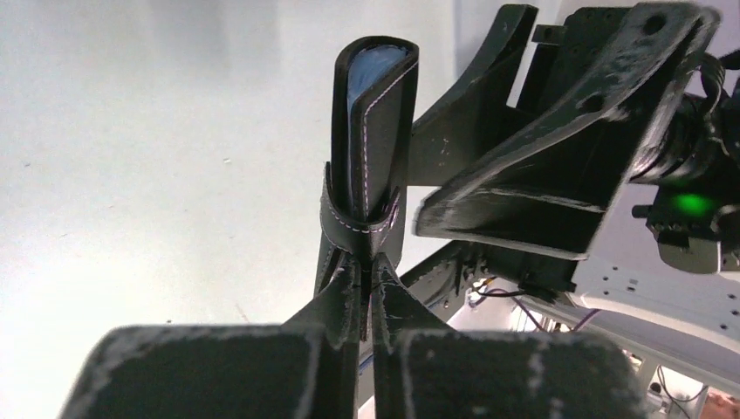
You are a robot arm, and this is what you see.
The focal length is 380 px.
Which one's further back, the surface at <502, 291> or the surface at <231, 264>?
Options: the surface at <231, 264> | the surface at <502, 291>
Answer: the surface at <502, 291>
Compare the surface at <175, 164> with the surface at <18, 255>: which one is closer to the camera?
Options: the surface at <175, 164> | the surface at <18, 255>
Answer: the surface at <18, 255>
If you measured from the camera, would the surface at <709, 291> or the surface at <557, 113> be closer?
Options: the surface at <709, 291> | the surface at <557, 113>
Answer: the surface at <557, 113>
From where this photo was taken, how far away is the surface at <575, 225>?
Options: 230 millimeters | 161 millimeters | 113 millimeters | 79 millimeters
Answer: 161 millimeters
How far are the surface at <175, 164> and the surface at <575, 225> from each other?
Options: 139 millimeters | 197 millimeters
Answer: 197 millimeters
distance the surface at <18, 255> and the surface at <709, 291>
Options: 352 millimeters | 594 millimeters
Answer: 594 millimeters
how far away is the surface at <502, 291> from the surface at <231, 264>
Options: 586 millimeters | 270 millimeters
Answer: 586 millimeters
